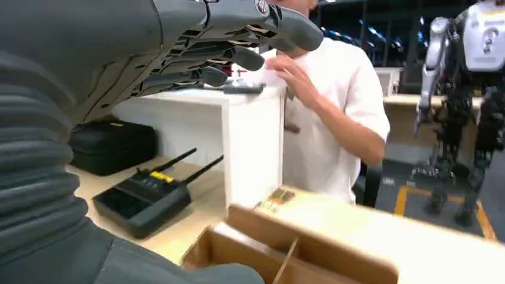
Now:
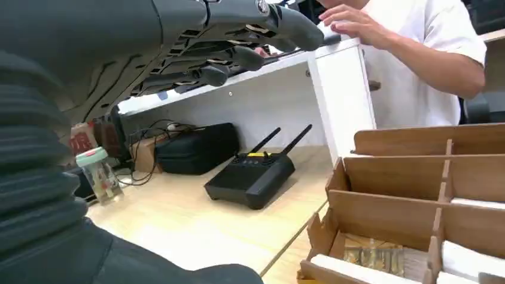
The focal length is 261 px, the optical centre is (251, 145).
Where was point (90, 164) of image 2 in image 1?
out of view
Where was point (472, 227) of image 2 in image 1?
out of view
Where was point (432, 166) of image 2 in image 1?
[273, 264]
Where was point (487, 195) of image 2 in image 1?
out of view
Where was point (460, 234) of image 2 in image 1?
out of view
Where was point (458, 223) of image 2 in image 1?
out of view
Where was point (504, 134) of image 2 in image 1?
[331, 250]
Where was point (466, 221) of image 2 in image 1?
out of view
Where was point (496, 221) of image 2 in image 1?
out of view
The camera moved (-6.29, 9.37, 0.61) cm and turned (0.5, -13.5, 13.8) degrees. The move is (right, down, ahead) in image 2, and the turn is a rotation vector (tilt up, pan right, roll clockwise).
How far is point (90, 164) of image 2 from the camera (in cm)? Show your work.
Match in image 1: out of view, so can't triangulate
Depth by eye ≈ 92.8 cm
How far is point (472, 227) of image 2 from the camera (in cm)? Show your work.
Match in image 1: out of view, so can't triangulate
Depth by eye ≈ 21.2 cm
